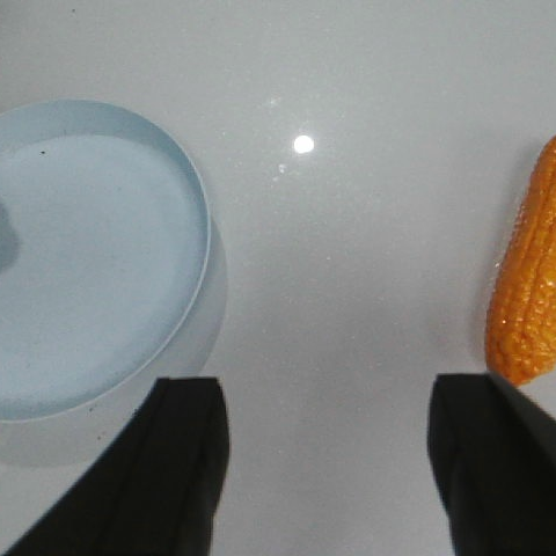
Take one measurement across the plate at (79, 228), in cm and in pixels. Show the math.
Actual span ≈ 17.6 cm
Edges: (78, 101), (78, 404)
Apparent span = 404 − 101 = 303 px
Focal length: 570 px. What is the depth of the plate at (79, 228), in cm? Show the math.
Depth = focal length × actual span ÷ apparent span = 570 × 17.6 ÷ 303 = 33.1 cm
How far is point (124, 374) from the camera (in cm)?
29.8
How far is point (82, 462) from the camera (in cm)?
28.9
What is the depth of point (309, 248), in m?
0.32
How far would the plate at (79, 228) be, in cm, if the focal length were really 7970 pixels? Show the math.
Depth = focal length × actual span ÷ apparent span = 7970 × 17.6 ÷ 303 = 462.9 cm
